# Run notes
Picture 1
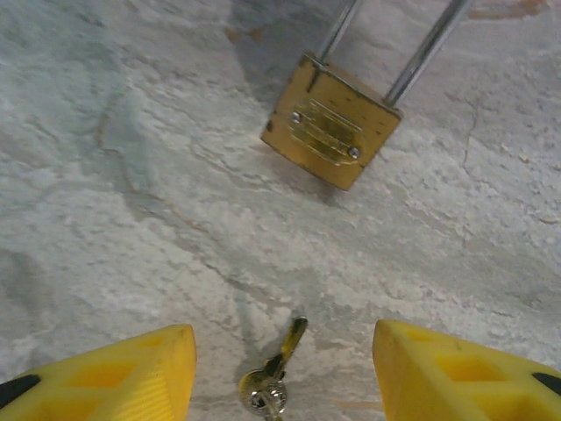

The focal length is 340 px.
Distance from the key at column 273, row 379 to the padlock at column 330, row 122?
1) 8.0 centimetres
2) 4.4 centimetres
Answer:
1)
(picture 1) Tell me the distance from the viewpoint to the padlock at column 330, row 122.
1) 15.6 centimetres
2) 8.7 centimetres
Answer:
2)
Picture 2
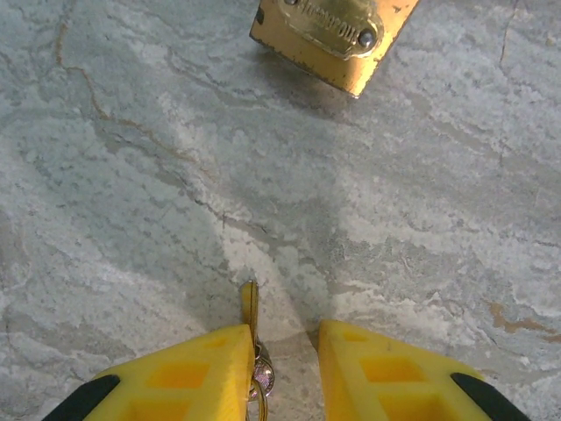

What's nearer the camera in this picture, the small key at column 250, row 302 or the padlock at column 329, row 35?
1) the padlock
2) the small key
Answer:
1)
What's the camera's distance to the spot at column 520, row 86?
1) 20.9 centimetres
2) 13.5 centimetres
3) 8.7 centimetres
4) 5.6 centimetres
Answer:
3)
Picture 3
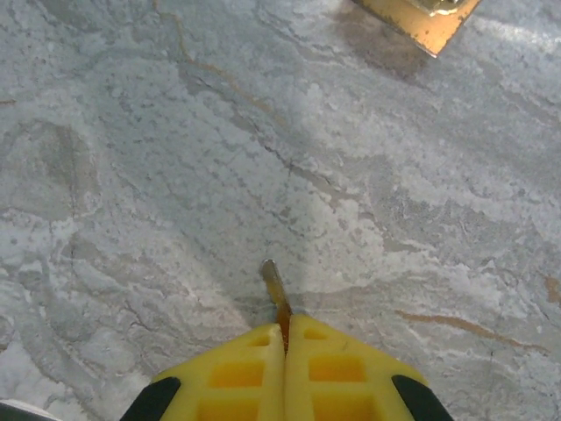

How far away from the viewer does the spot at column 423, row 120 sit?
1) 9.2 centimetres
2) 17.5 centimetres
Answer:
1)
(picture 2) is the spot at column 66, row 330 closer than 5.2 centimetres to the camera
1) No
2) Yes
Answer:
1)
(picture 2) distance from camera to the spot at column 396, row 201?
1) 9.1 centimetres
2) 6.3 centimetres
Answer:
1)
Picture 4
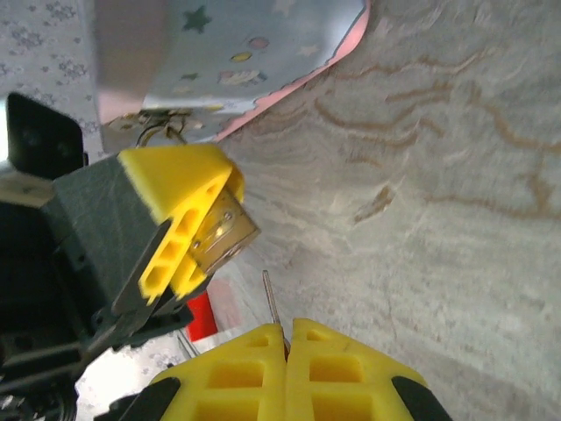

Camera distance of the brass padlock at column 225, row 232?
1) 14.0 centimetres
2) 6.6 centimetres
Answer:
1)
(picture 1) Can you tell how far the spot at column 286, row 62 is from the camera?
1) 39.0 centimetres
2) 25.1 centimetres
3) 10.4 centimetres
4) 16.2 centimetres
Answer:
3)
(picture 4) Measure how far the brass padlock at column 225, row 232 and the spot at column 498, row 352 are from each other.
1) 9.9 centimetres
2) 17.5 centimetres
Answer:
1)
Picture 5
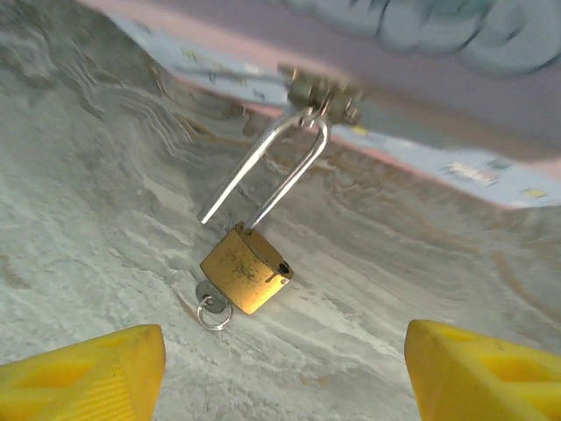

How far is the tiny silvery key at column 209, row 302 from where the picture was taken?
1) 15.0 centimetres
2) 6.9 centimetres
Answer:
1)
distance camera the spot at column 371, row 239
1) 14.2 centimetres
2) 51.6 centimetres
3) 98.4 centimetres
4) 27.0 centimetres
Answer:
1)
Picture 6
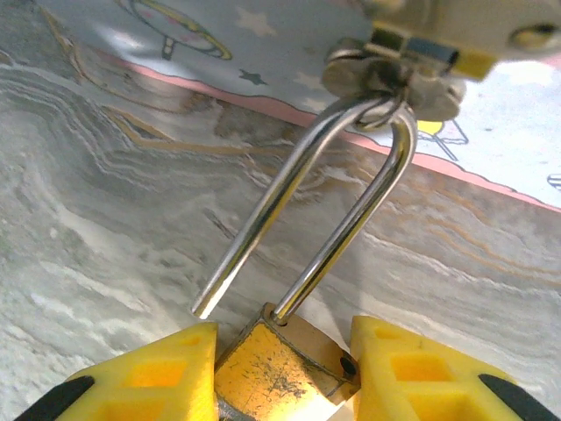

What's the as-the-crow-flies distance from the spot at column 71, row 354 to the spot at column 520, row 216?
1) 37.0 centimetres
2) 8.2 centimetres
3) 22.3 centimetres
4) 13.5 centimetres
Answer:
4)
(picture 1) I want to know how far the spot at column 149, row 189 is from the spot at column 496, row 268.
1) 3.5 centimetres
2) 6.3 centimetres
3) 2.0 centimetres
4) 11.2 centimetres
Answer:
4)
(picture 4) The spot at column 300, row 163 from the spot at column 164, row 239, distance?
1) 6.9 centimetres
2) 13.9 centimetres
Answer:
1)
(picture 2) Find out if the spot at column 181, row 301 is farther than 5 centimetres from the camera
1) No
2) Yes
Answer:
2)
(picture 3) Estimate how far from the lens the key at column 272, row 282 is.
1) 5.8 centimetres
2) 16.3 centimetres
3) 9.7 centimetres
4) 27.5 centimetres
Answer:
3)
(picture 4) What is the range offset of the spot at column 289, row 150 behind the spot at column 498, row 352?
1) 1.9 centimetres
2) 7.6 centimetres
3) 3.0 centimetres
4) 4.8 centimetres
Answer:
2)
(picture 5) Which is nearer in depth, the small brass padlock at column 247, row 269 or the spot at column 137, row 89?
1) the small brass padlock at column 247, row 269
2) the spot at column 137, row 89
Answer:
1)
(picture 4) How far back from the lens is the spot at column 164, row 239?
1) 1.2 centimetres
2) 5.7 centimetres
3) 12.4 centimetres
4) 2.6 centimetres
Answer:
3)
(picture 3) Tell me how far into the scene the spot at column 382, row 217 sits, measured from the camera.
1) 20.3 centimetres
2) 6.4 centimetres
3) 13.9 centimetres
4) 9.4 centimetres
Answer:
4)
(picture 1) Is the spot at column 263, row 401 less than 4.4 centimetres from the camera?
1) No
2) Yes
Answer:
1)
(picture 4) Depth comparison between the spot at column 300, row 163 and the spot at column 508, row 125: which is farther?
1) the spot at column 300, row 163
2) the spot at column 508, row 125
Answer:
1)
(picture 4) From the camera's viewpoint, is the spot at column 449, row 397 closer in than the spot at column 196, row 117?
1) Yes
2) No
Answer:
1)
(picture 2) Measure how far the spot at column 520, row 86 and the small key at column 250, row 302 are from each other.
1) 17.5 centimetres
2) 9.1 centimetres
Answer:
2)
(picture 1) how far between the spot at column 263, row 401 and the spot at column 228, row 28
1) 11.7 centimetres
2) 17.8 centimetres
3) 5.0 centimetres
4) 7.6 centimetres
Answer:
1)
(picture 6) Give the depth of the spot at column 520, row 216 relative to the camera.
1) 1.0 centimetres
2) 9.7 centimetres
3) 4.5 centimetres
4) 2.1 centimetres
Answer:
2)
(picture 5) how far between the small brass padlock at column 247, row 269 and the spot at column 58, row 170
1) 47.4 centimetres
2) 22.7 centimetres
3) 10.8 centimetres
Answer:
3)
